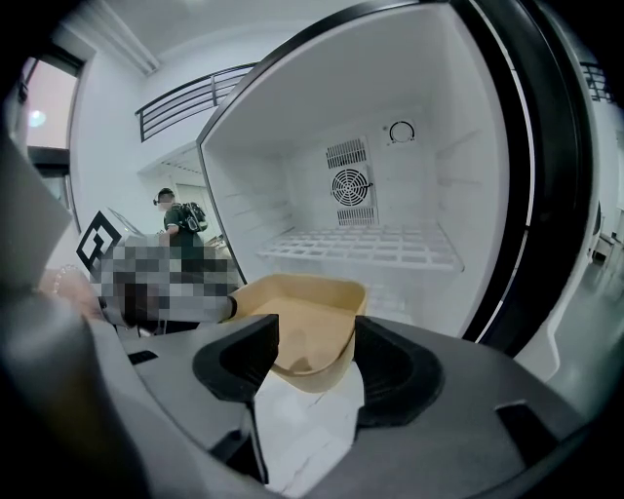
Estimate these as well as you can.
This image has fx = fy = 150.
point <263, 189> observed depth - 0.328m
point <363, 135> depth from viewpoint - 0.249m
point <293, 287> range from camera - 0.172m
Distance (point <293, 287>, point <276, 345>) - 0.086m
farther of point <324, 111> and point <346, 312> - point <324, 111>
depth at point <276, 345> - 0.087m
